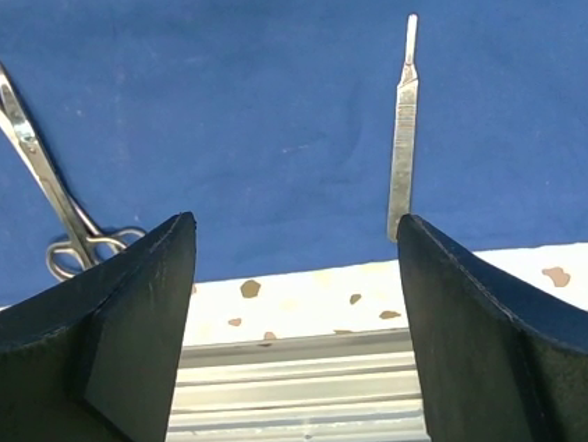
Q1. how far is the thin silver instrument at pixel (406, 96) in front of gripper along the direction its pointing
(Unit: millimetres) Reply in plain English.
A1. Counting only the direction the gripper points, the thin silver instrument at pixel (406, 96) is ahead of the jaw tips by 107 millimetres.

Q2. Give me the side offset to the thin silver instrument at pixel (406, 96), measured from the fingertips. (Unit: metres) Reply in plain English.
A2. Measured left/right from the fingertips, the thin silver instrument at pixel (406, 96) sits 0.051 metres right.

